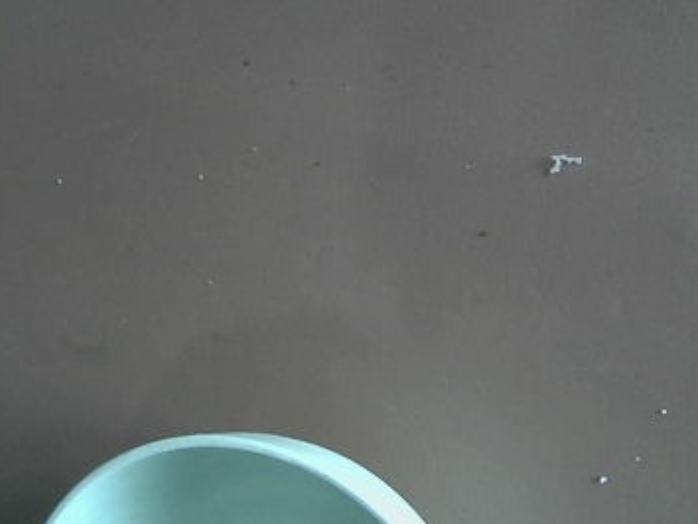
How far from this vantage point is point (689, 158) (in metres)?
0.247

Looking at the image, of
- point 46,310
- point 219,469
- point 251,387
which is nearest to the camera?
point 219,469

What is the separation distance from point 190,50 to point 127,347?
100 mm

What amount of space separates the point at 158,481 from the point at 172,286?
68mm

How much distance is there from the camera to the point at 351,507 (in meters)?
0.269

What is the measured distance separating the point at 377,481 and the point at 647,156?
120 millimetres

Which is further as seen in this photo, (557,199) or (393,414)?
(393,414)

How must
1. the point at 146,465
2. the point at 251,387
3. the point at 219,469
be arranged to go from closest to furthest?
the point at 146,465 < the point at 219,469 < the point at 251,387

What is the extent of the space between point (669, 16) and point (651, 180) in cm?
4.4

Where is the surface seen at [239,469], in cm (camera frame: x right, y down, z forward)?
(-3.3, 6.3, 27.3)

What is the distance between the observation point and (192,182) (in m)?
0.297

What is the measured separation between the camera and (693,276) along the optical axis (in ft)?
0.815

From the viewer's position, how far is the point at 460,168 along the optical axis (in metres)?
0.268

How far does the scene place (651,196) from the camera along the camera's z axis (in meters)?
0.251

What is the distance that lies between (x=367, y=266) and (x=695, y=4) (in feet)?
0.386

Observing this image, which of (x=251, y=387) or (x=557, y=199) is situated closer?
(x=557, y=199)

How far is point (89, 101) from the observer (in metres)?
0.308

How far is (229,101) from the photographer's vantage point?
11.46 inches

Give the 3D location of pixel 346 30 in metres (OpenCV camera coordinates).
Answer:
(-0.001, -0.070, 0.277)

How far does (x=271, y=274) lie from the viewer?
290 mm

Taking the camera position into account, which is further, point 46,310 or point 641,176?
point 46,310

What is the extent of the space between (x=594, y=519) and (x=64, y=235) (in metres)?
0.195

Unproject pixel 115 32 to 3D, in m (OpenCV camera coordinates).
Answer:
(-0.076, -0.075, 0.303)
